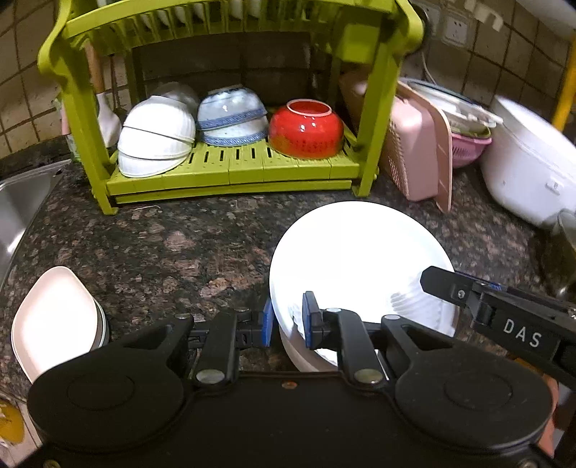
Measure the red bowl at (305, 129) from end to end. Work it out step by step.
Real size: about 11.1 cm
Opposite edges: (269, 125), (343, 132)
Size in pixels = sqrt((343 - 269)^2 + (132 - 125)^2) = 74 px
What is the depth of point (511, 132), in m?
0.34
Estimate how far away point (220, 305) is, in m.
0.28
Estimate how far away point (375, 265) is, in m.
0.19
